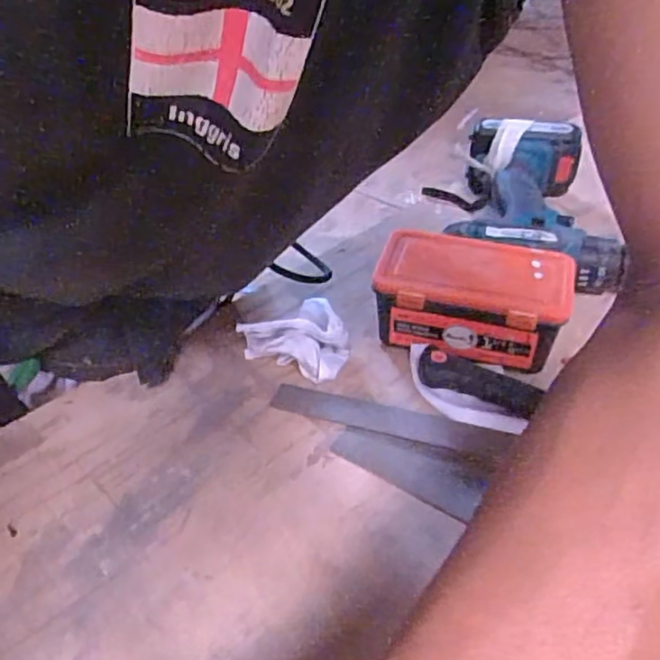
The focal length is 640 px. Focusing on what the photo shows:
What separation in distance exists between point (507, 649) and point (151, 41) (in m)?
0.223

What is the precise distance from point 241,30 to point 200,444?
11.59 inches

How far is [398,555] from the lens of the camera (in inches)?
14.97

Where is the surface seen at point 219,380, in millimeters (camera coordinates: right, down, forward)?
(-85, 39, 491)

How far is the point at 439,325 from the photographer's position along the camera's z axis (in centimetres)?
48.1

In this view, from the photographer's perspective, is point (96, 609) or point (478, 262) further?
point (478, 262)

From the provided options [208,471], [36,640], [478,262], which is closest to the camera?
[36,640]

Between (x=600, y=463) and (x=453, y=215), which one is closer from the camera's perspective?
(x=600, y=463)

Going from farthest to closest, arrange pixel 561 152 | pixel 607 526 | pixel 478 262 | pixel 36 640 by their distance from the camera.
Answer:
pixel 561 152, pixel 478 262, pixel 36 640, pixel 607 526

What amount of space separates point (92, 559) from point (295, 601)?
4.94 inches

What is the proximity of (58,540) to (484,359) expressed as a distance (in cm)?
31.9

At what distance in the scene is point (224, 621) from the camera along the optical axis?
1.160ft

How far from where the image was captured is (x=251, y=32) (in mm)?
221

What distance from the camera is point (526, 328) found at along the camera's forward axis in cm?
45.1

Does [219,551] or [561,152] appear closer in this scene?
[219,551]

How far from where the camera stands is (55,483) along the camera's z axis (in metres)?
0.423

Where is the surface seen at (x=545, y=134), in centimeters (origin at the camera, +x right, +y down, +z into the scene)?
(21.5, -19.5, 63.5)

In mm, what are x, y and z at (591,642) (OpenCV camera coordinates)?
(72, 86, 175)

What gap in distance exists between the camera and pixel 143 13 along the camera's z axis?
0.210m

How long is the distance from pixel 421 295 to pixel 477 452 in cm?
11.9

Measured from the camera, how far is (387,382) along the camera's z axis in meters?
0.485

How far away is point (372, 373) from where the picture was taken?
1.620ft

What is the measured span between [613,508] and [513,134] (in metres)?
0.526
